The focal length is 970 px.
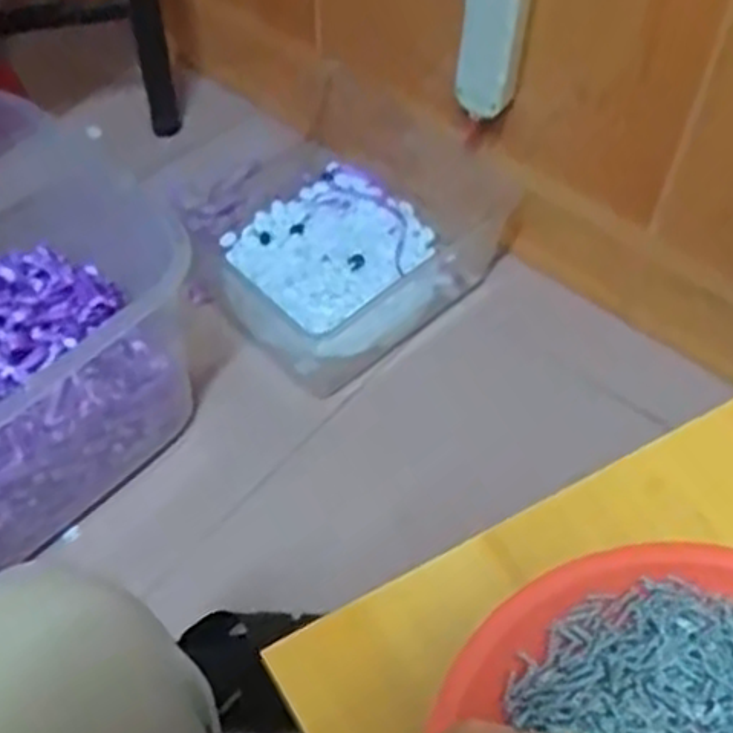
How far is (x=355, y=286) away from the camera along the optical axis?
1.13m

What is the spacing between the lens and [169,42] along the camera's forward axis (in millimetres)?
1301

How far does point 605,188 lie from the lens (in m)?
1.02

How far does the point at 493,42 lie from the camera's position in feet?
3.15

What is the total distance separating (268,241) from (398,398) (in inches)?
10.61

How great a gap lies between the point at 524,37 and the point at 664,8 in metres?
0.14

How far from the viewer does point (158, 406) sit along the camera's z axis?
3.300 feet

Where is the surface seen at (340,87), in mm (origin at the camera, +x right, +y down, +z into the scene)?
(-33, -336, 1211)

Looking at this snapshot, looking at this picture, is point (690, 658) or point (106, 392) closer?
point (690, 658)

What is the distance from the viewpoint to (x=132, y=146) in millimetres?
1330

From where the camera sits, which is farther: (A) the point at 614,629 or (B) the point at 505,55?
(B) the point at 505,55

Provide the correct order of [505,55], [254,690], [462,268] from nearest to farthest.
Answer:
[254,690]
[505,55]
[462,268]

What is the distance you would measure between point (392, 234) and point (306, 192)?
0.13 m

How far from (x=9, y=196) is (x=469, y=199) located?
59.1cm

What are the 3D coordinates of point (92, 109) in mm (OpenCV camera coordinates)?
(-359, -335, 1289)

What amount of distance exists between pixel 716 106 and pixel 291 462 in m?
0.53

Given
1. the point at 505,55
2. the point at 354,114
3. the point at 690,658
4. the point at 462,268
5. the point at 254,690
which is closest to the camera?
the point at 690,658

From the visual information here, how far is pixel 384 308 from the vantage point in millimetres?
1081

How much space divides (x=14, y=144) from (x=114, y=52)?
0.22 m

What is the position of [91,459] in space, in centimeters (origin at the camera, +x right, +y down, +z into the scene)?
(-26.5, 8.9, 92.1)

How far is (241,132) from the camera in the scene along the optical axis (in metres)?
1.19

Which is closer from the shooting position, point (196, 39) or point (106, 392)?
point (106, 392)

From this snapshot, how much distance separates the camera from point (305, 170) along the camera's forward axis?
4.127 ft
